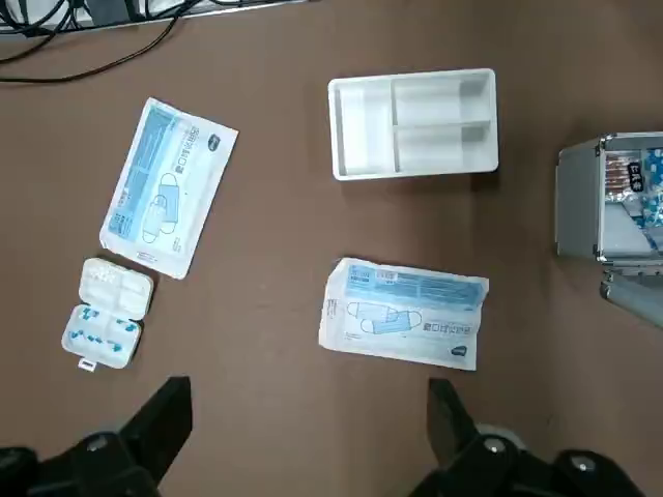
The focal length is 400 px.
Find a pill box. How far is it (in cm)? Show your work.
Pixel: (102, 331)
Edge pixels: (90, 371), (121, 267)
Apparent size = √((121 − 90)² + (371 − 267)²) = 109 px
Real size ≈ 17.6 cm
Depth = focal length × real size / apparent size = 400 × 17.6 / 109 = 64.6 cm
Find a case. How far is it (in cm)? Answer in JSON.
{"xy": [593, 230], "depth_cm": 50.1}
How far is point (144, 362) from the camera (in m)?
0.645
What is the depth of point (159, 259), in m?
0.624
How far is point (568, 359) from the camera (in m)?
0.619
